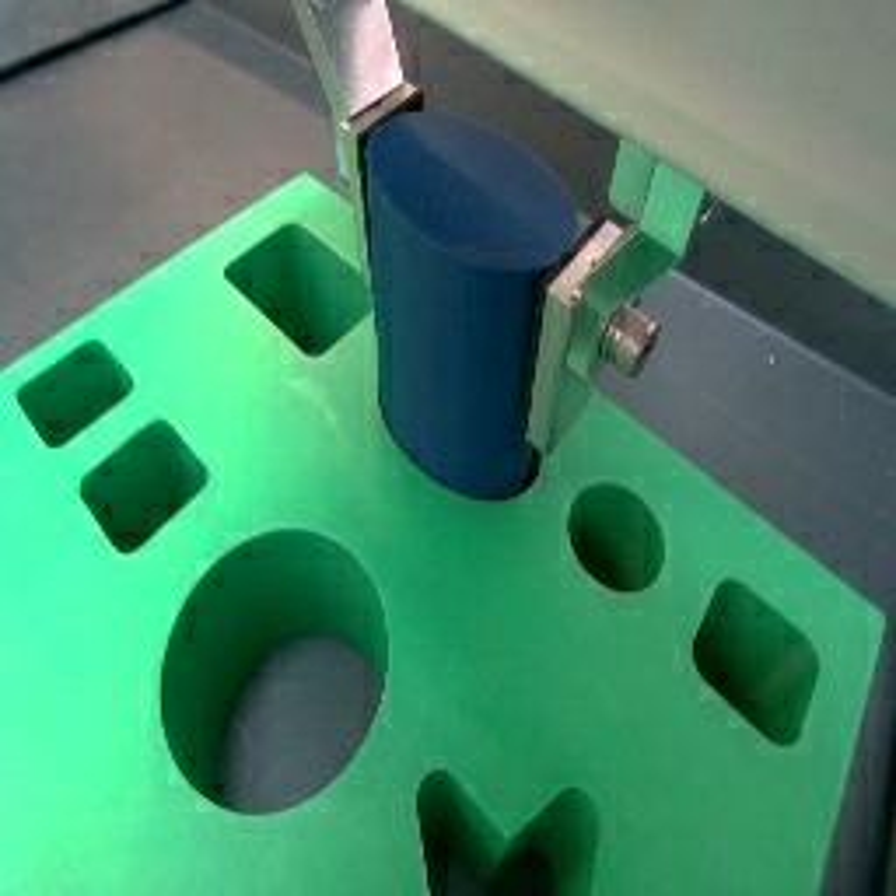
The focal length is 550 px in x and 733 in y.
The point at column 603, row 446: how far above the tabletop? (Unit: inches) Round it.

2

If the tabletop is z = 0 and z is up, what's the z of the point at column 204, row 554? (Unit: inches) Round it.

2

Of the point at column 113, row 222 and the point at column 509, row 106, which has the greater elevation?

point at column 509, row 106

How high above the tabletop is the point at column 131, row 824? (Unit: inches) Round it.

2

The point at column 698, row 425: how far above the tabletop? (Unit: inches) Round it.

0

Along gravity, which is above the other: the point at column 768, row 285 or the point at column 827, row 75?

point at column 827, row 75

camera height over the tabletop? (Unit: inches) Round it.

7

